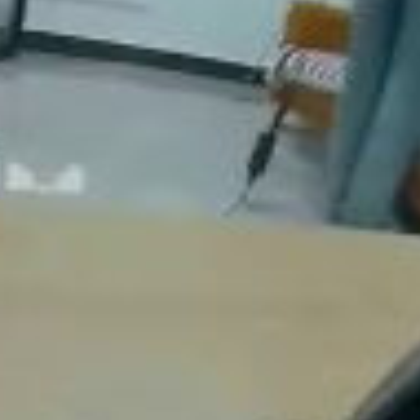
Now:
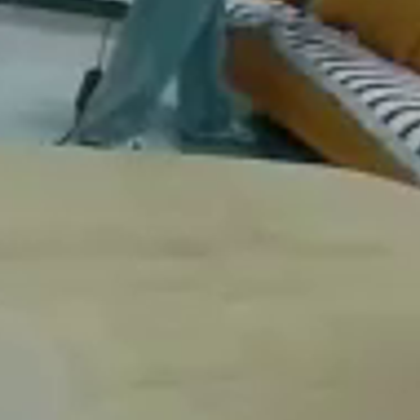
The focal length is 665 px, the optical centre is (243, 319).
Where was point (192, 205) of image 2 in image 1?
[320, 273]
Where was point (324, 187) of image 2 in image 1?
out of view
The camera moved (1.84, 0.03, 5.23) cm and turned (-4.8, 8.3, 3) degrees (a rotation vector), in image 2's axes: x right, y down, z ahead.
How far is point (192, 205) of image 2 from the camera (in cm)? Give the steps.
Same point in image 1: (320, 273)
Lens distortion: small
With the camera's turn undone = (320, 273) rotated by (4.8, -8.3, -3) degrees = (220, 215)
Parallax in x = 220 - 192 = 28 px
Pixels from centre = 220 - 243 = -23 px
Depth = (focal length · move right - pixels from centre · move ahead) / parallax = (665 · 1.84 - (-23) · 5.23) / 28 = (1223.6 - (-120.29)) / 28 = 1343.89 / 28 = 48.0 cm
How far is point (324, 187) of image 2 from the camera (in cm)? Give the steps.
Same point in image 1: out of view, so can't triangulate
Depth by eye ≈ 59.5 cm
